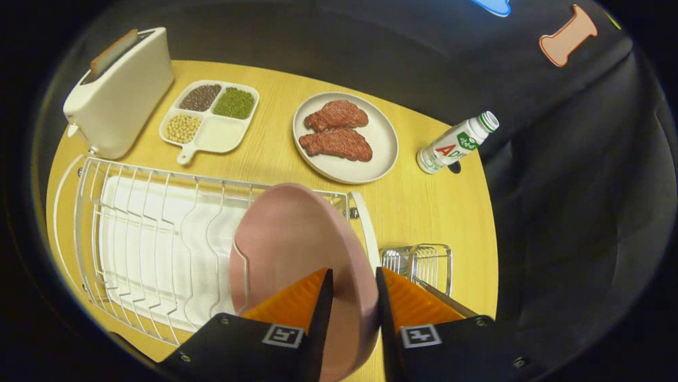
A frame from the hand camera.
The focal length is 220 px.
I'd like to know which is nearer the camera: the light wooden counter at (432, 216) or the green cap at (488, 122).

green cap

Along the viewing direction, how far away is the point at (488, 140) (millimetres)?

675

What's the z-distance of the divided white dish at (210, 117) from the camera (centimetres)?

32.9

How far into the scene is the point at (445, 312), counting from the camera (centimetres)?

7.8

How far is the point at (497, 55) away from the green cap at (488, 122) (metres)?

0.245

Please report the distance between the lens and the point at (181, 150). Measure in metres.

0.298

